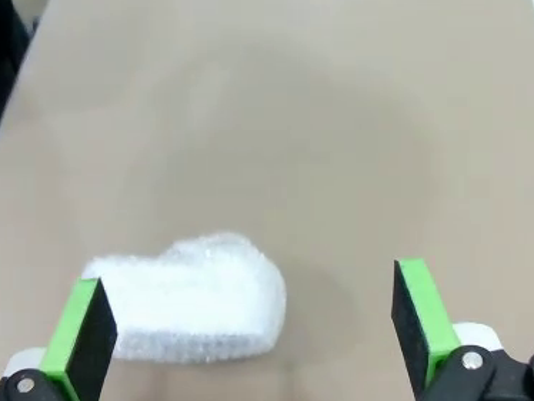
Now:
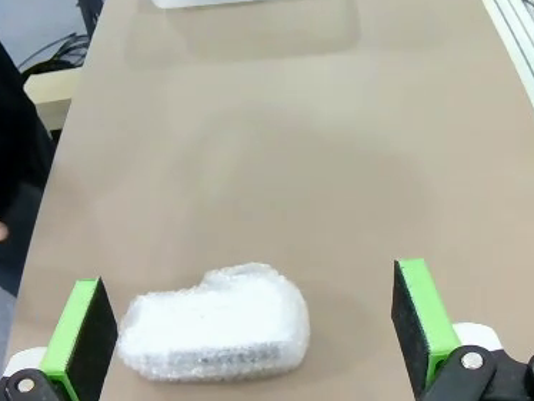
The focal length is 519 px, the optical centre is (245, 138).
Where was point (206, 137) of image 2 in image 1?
[194, 64]
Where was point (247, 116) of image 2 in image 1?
[244, 45]
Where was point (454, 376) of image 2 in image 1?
on the gripper
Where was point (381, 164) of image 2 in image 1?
[389, 125]
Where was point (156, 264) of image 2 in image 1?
[121, 208]
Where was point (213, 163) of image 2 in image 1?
[198, 96]
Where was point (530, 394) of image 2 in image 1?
on the gripper
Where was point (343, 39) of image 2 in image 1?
out of view
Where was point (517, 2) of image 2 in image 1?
out of view
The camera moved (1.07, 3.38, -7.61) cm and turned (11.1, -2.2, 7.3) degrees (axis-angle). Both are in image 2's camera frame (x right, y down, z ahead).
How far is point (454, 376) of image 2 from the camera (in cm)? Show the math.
Same point in image 1: it moves with the camera, so can't triangulate
Depth ≈ 8.8 cm
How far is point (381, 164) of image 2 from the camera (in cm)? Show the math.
Same point in image 1: (389, 125)
Lens distortion: small
With the camera's turn undone = (389, 125) rotated by (-11.1, 2.2, -7.3) degrees = (416, 206)
Shift in y = 206 - 164 = 42 px
Pixels from centre = 206 - 138 = 68 px
Depth = (focal length * move down - pixels from centre * move ahead) / shift = (519 * 3.38 - 68 * (-7.61)) / 42 = (1754.22 - (-517.48)) / 42 = 2271.7 / 42 = 54.1 cm
